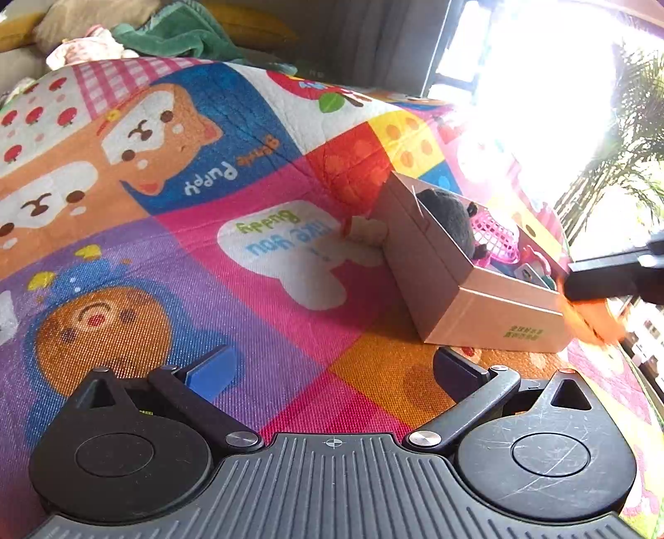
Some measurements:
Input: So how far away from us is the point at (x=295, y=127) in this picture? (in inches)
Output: 13.4in
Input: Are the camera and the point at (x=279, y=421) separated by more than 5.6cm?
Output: yes
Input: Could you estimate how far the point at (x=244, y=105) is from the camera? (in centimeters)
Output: 32.1cm
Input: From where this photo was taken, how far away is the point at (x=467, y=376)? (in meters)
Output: 0.104m
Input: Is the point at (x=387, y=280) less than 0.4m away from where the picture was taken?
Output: yes
